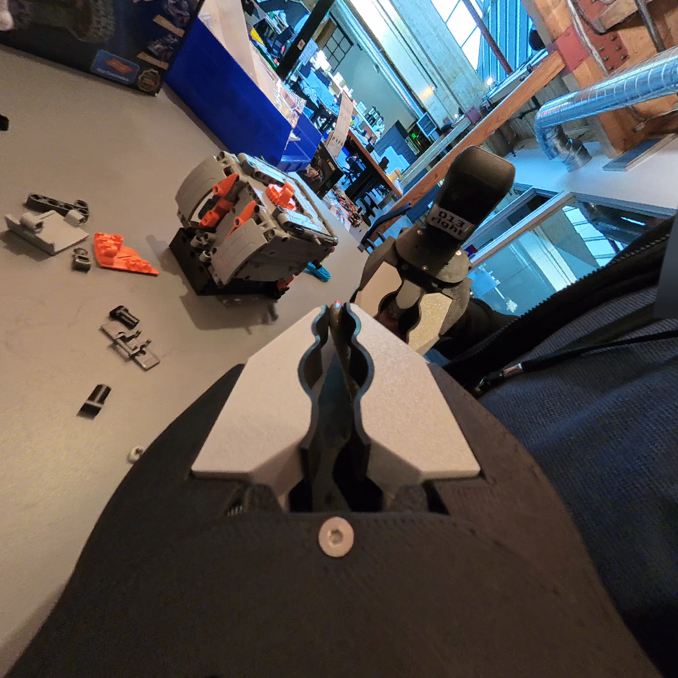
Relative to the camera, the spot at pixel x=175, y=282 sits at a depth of 0.245 m.
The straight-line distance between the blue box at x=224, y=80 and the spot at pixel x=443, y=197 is 0.420 m.
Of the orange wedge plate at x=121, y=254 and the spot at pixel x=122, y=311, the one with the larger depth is the orange wedge plate at x=121, y=254.
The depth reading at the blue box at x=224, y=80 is 0.426 m.
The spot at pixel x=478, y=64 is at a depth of 4.904 m.
